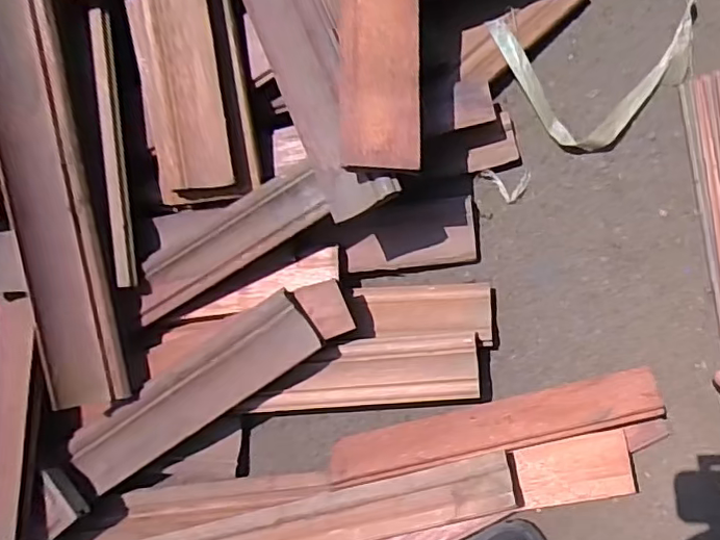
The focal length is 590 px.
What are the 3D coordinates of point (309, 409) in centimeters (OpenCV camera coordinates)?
(-4.5, 13.7, 58.3)

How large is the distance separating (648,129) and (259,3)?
0.375m

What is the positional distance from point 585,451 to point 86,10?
22.98 inches

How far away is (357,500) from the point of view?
1.741ft

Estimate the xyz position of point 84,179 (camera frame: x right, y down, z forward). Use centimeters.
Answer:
(-22.9, -7.3, 58.3)

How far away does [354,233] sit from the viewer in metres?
0.604

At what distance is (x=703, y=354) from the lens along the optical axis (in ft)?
1.670

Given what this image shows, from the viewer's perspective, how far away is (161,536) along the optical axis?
591mm

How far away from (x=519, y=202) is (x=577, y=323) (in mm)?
133

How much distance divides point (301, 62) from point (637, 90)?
1.034 ft

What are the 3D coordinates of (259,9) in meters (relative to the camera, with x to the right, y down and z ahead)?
(-0.080, -0.223, 0.576)

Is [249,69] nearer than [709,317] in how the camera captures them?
No

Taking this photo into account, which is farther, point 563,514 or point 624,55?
point 624,55

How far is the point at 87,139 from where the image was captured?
1.929 feet

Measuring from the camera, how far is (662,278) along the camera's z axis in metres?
0.533

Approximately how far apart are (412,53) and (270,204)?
18.2cm

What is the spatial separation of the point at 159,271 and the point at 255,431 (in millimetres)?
180

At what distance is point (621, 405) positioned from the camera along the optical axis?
47.9cm

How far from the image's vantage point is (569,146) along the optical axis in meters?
0.579

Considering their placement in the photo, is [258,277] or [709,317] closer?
[709,317]

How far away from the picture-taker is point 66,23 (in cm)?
58.6
